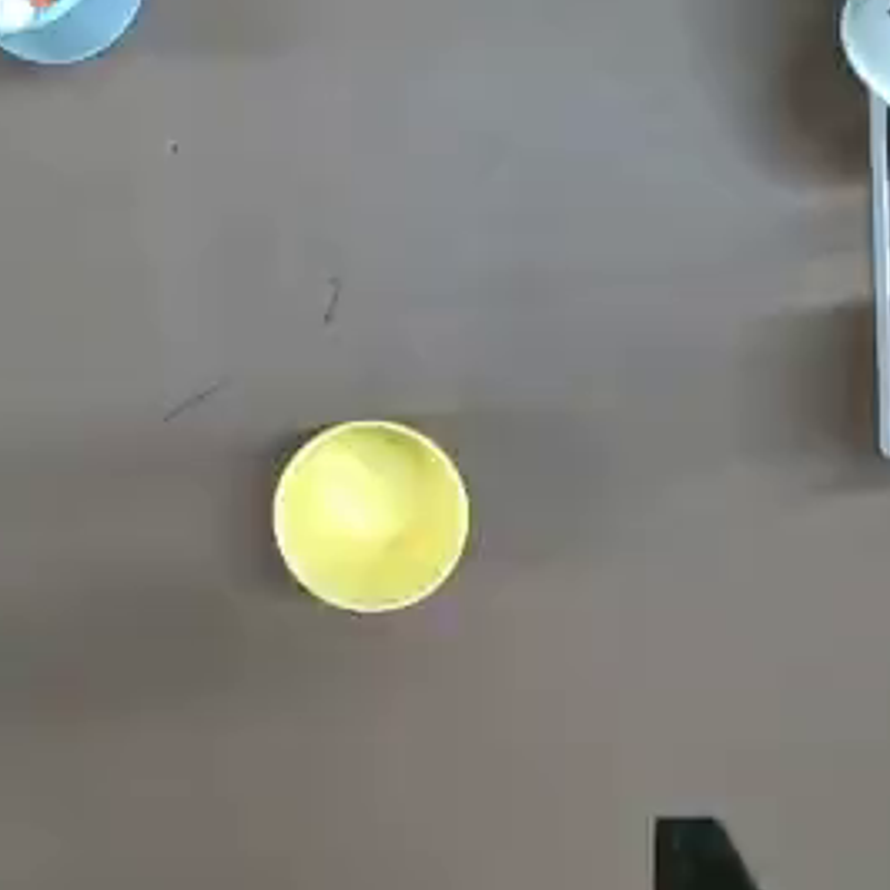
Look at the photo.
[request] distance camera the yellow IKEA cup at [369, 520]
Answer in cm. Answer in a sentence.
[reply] Seen from the camera, the yellow IKEA cup at [369, 520] lies at a depth of 56.3 centimetres.
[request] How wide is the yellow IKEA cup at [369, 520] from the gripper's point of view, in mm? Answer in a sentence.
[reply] The true width of the yellow IKEA cup at [369, 520] is 80 millimetres.
